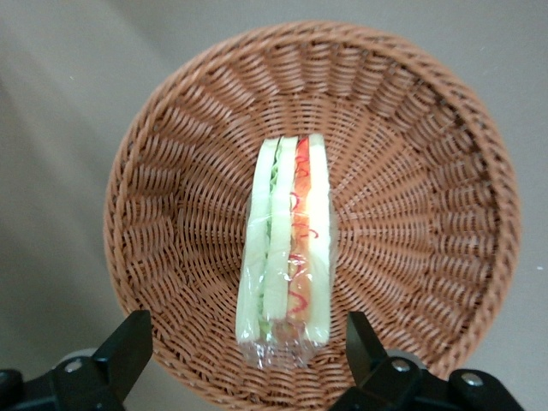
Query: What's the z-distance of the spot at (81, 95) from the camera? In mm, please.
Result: about 277 mm
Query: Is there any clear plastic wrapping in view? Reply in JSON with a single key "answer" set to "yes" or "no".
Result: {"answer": "yes"}
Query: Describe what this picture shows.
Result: A round woven basket sits on a plain grey surface, with a wrapped sandwich lying inside it. Two black gripper fingers reach in from the bottom edge of the picture.
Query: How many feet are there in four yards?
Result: There are 12 feet in four yards.
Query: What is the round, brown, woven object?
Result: A wicker basket
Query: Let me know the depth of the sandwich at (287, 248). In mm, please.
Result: about 189 mm
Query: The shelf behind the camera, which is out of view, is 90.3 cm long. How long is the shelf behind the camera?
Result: The shelf behind the camera is 90.3 cm long.
